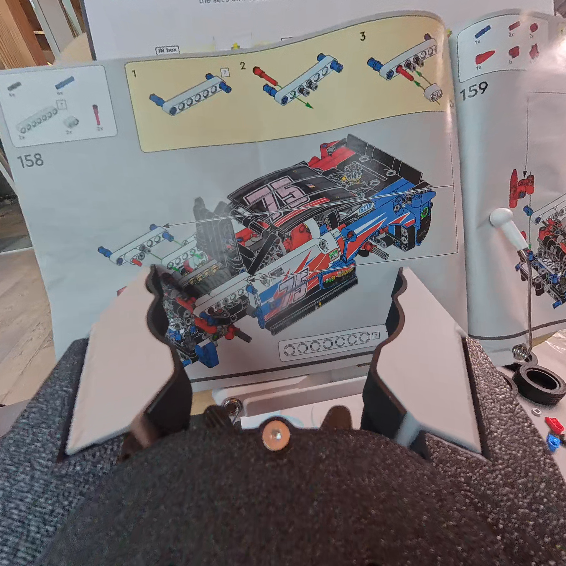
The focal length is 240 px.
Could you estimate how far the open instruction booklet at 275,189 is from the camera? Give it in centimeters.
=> 13.3 cm
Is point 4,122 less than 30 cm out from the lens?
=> Yes
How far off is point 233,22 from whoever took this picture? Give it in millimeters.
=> 132 mm
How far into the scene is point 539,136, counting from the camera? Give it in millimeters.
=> 141 mm
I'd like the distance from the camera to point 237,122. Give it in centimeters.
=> 12.9 cm
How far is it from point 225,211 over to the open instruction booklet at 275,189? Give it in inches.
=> 1.2 in
